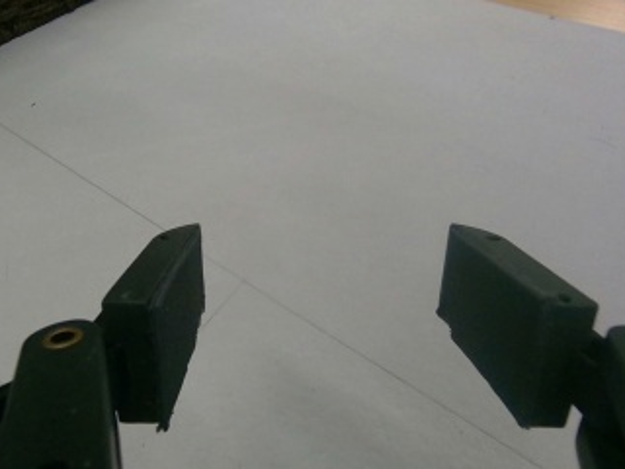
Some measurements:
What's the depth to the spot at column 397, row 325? About 17.6 centimeters
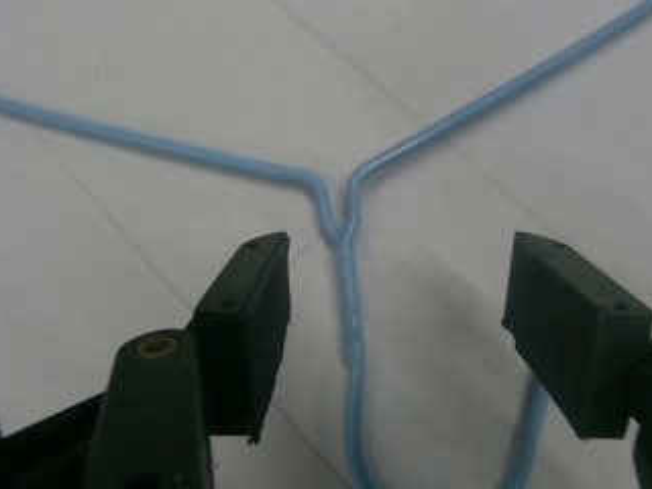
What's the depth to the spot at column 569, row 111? About 13.7 centimeters
